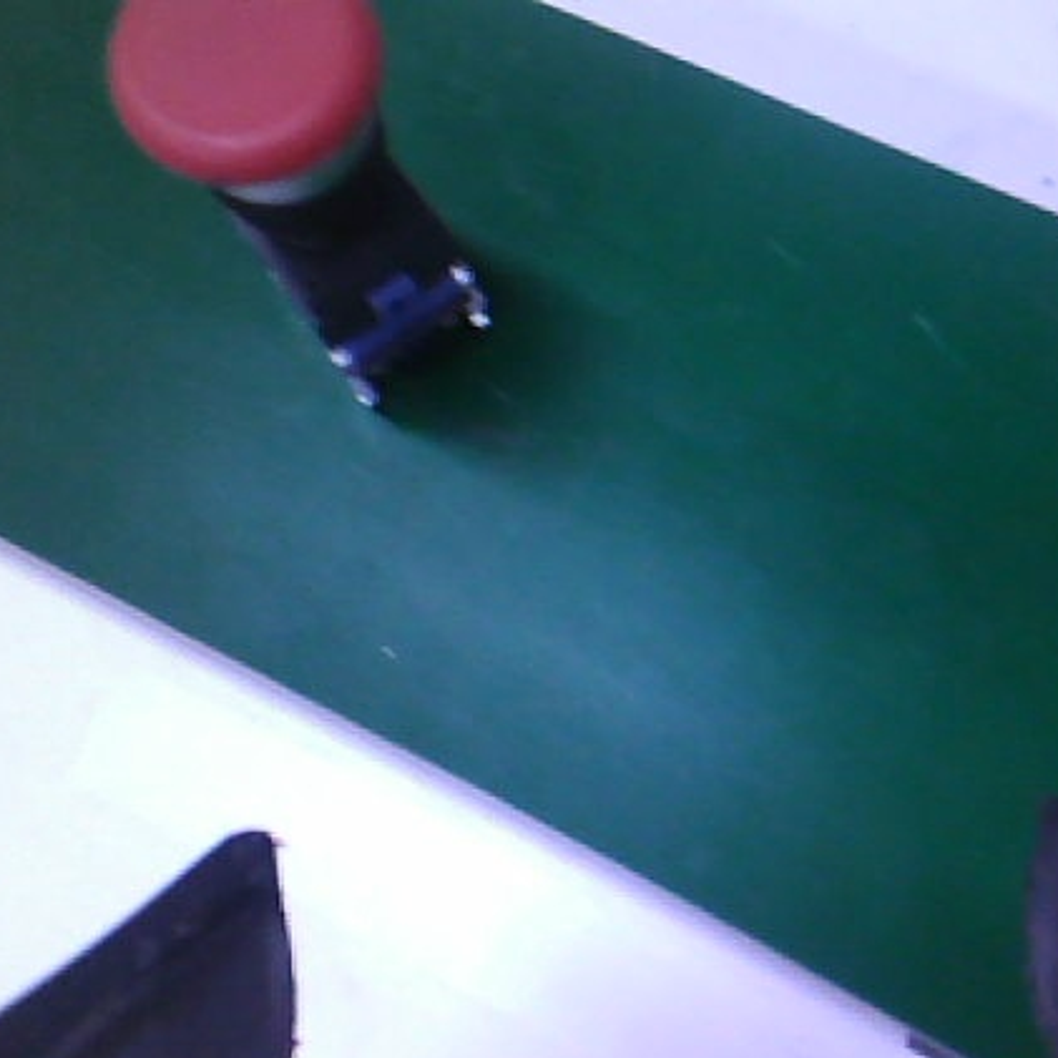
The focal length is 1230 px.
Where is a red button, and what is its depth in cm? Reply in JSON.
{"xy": [237, 89], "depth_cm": 16.7}
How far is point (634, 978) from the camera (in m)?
0.28
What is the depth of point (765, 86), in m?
0.33
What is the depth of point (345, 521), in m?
0.23
